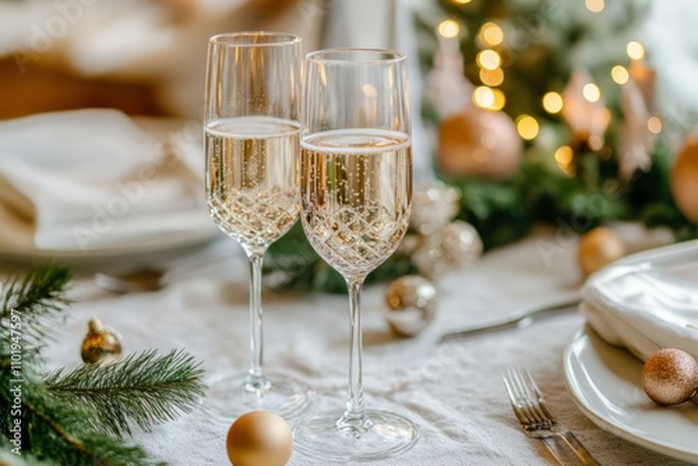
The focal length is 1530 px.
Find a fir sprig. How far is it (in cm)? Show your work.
Pixel: (133, 389)
Endpoints: (50, 392), (203, 385)
Size in the image = √((203 − 50)² + (392 − 385)²) = 153 px
Real size ≈ 8.7 cm
Depth = focal length × real size ÷ size in the image = 1530 × 8.7 ÷ 153 = 87.0 cm
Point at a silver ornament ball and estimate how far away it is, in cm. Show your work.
Pixel: (411, 304)
Endpoints: (401, 334), (418, 275)
Size in the image = √((418 − 401)² + (334 − 275)²) = 61 px
Real size ≈ 4.2 cm
Depth = focal length × real size ÷ size in the image = 1530 × 4.2 ÷ 61 = 105.3 cm
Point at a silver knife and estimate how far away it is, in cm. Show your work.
Pixel: (514, 320)
Endpoints: (439, 341), (580, 302)
Size in the image = √((580 − 439)² + (341 − 302)²) = 146 px
Real size ≈ 10.1 cm
Depth = focal length × real size ÷ size in the image = 1530 × 10.1 ÷ 146 = 105.8 cm
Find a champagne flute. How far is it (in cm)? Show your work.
Pixel: (356, 216)
Endpoints: (353, 459), (356, 49)
Size in the image = √((356 − 353)² + (459 − 49)²) = 410 px
Real size ≈ 22.9 cm
Depth = focal length × real size ÷ size in the image = 1530 × 22.9 ÷ 410 = 85.5 cm
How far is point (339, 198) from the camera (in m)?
0.848
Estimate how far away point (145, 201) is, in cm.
117.4
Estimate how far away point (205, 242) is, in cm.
118.0
